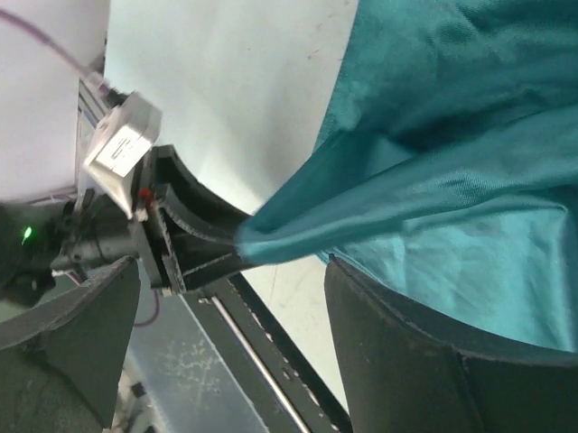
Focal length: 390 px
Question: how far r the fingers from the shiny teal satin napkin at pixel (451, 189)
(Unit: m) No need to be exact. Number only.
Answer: 0.11

